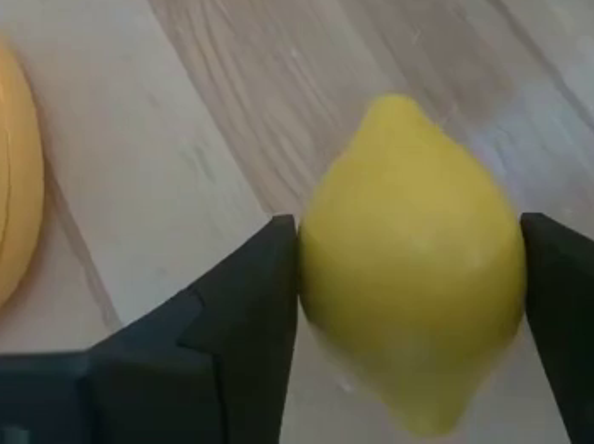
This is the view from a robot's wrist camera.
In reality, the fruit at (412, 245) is 42 mm wide.
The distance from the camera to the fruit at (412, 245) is 88 mm.
